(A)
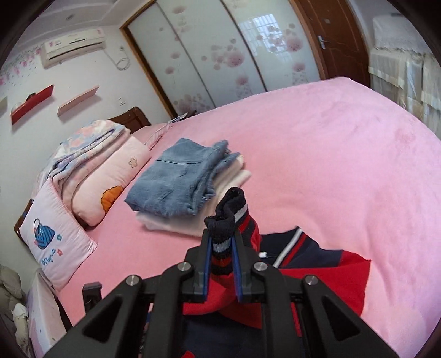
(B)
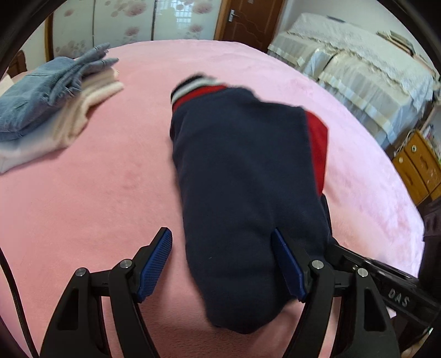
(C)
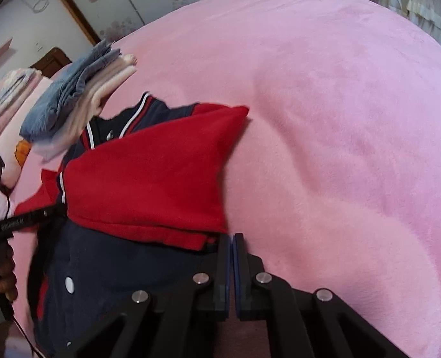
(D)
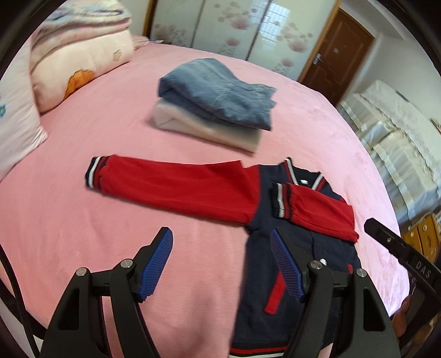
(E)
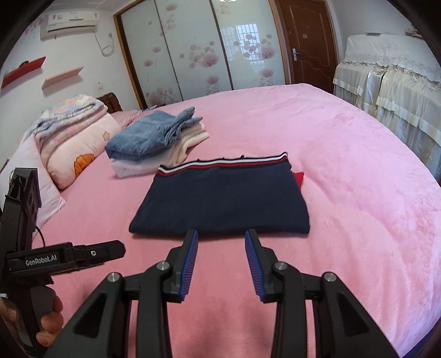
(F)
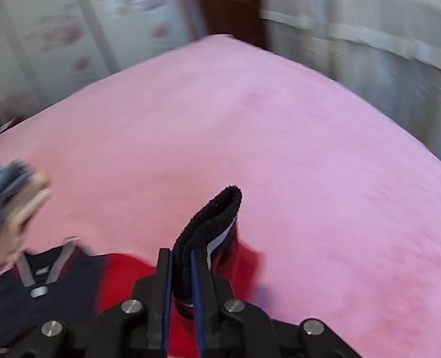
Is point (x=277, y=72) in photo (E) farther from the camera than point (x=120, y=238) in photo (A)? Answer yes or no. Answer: yes
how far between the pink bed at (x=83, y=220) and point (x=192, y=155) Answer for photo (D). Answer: around 23.6cm
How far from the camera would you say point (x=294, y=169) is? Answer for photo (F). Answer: around 36.9cm
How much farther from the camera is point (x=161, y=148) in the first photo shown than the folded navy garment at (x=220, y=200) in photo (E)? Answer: 79.8cm
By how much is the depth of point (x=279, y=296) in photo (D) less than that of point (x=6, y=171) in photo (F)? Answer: 22.3cm
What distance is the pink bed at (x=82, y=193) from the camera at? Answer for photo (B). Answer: around 12.8cm
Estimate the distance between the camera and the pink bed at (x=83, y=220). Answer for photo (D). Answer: around 19.1cm
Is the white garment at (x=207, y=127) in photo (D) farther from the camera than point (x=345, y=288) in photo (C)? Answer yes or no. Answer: yes
